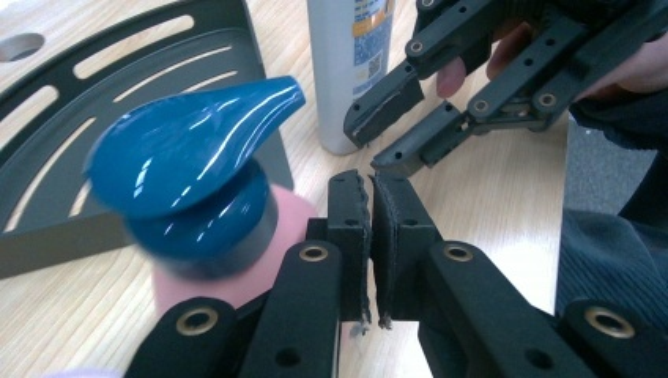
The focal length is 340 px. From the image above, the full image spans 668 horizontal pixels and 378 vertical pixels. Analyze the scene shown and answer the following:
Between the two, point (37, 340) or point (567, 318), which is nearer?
point (567, 318)

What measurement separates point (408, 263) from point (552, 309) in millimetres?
163

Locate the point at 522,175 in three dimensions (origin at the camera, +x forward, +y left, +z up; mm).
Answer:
(242, -134, 10)

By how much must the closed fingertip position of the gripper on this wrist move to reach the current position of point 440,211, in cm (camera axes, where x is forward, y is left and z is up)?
(11.4, -6.1, -0.8)

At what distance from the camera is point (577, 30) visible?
0.411ft

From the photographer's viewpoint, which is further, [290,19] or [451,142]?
[290,19]

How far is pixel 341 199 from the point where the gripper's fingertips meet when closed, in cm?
2.3

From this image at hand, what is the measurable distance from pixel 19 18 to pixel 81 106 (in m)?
0.20

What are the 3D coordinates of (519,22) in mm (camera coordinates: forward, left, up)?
(170, -92, 83)

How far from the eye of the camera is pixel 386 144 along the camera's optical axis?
0.26 m

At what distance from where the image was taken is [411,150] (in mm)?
137

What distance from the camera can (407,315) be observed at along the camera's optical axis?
0.265 feet

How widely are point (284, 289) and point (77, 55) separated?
325mm

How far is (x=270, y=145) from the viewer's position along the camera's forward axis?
26.2cm

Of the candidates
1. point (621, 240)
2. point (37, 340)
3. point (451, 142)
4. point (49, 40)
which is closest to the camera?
point (451, 142)

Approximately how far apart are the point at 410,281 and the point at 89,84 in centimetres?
33.9

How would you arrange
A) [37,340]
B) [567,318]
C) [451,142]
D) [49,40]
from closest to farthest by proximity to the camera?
[567,318] → [451,142] → [37,340] → [49,40]

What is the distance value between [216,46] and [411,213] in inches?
12.56

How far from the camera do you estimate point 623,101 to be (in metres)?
0.20

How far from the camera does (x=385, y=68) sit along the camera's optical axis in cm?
21.6

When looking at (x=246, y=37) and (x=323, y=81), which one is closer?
(x=323, y=81)

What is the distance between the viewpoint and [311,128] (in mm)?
274

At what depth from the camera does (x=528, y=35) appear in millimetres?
173

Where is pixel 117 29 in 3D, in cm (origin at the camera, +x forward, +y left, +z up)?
(29.3, 18.7, 13.8)

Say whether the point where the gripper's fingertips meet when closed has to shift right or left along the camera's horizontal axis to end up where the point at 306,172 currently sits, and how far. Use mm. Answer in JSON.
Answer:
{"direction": "left", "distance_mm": 30}

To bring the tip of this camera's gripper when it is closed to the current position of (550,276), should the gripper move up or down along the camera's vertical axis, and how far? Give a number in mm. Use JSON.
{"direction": "down", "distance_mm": 44}

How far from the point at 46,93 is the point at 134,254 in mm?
190
